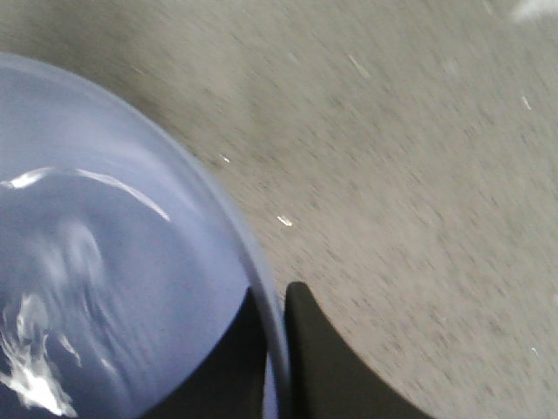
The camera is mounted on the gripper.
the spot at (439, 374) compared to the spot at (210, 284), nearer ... The spot at (210, 284)
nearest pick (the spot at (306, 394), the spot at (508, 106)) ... The spot at (306, 394)
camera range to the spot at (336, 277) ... 0.264 meters
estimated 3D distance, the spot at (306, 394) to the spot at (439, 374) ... 0.226 meters
